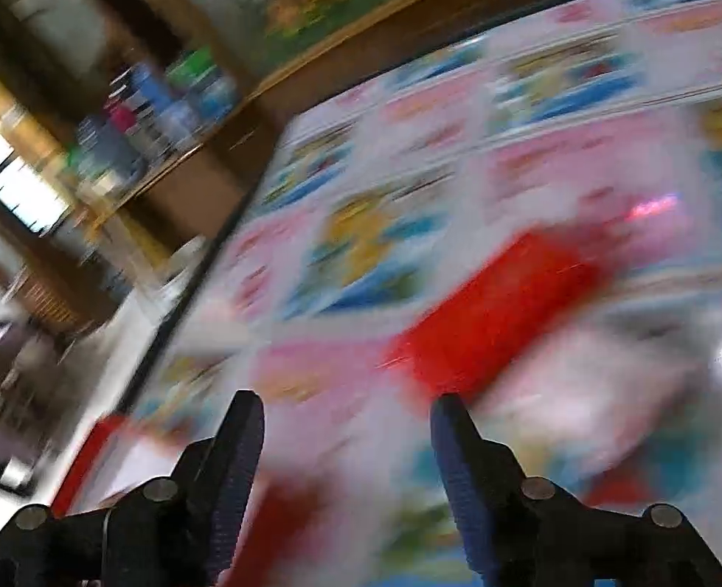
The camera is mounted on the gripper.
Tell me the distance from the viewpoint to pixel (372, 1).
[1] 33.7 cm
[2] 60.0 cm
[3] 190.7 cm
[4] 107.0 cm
[4]
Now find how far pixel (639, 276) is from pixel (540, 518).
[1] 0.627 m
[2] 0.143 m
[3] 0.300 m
[2]
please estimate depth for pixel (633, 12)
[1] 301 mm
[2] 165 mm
[1]
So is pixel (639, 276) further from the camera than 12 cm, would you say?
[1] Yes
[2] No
[1]
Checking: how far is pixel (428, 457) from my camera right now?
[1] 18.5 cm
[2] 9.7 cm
[1]
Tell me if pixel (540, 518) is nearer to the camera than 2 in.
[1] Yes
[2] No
[2]
